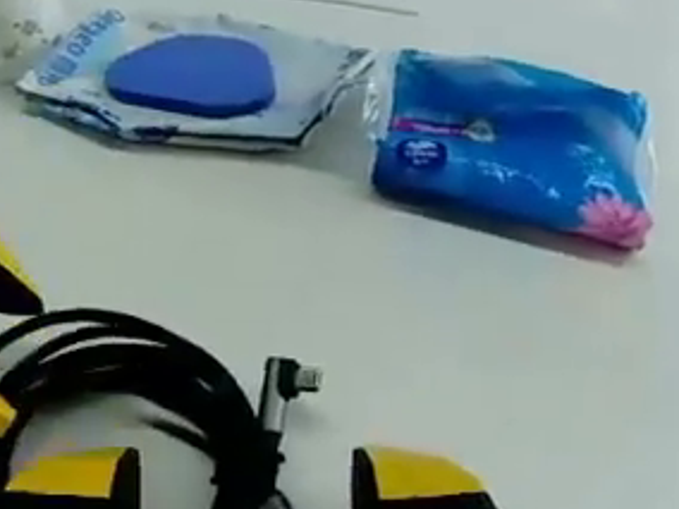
Measured from the camera, is pixel (132, 5) farther than the blue tissue pack near (517, 144)? (yes/no)
Answer:
Yes.
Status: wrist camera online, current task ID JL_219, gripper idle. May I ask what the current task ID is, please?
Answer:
JL_219
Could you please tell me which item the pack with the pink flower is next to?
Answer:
The pale pack with a blue oval flap
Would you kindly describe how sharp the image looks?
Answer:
The image is somewhat soft and blurry, so the small print on the packs is hard to read.
For this image, determine the depth of the point near (13, 13). I need it in inches.
Answer:
In this image, the depth of the point near (13, 13) is roughly 10.3 inches.
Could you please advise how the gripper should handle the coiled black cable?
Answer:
Grip the bundled coil gently, avoiding the connector.
Estimate how far the point near (13, 13) lies from the blue tissue pack near (517, 144) in the physical scene. I need it in inches.
Answer:
The distance separating the blue tissue pack near (517, 144) and the point near (13, 13) is roughly 12.7 inches.
